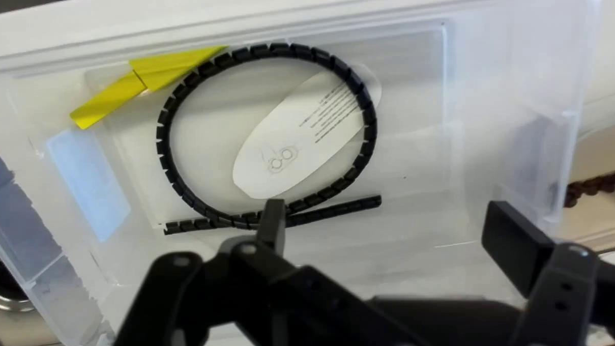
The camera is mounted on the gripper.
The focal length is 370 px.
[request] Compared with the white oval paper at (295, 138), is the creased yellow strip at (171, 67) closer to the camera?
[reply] Yes
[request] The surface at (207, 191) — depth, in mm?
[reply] 333 mm.
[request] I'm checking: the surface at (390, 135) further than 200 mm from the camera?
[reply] Yes
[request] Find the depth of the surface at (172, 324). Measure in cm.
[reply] 8.4 cm or so.
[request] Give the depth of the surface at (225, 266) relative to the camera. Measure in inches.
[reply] I'd estimate 4.5 in.
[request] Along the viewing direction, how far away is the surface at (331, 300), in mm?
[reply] 86 mm from the camera.
